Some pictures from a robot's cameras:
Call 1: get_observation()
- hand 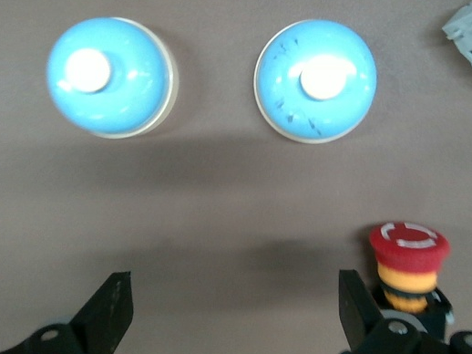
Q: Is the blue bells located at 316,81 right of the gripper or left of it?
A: Right.
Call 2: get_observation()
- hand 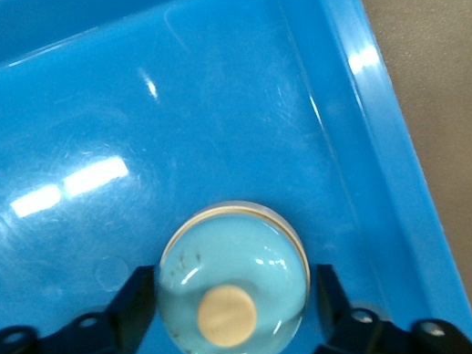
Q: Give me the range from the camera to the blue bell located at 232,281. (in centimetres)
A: Roughly 11.4 centimeters.
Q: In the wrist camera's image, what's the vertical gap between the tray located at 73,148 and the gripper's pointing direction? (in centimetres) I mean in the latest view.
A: Looks like 6.0 centimeters up.
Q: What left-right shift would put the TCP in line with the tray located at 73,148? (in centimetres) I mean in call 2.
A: My estimate is 7.5 centimeters to the left.
